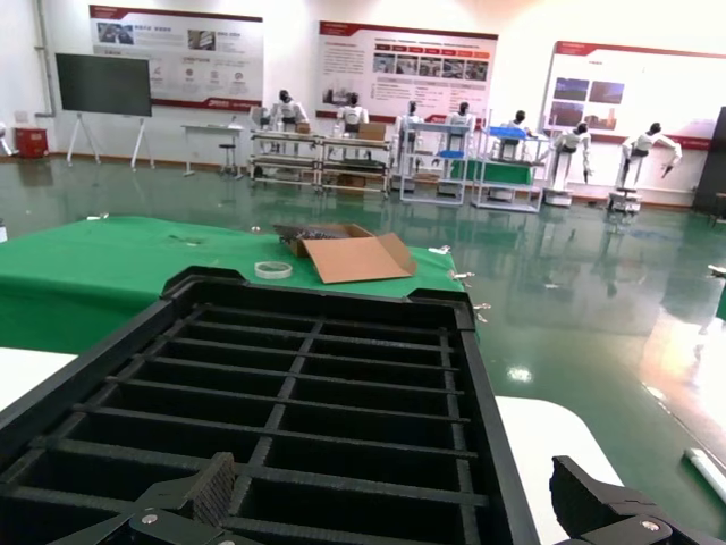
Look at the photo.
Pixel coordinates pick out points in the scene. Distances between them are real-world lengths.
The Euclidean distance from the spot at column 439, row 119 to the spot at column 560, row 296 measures 3.69 m.
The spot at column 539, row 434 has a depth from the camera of 0.49 m.
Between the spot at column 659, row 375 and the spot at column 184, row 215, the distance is 4.07 m.
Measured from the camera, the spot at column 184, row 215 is 4.37 m away.
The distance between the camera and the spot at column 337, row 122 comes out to 5.89 m.
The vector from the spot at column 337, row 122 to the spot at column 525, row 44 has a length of 2.65 m.
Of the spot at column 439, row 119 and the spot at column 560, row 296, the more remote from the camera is the spot at column 439, row 119.
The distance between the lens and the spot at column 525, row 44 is 5.74 m.
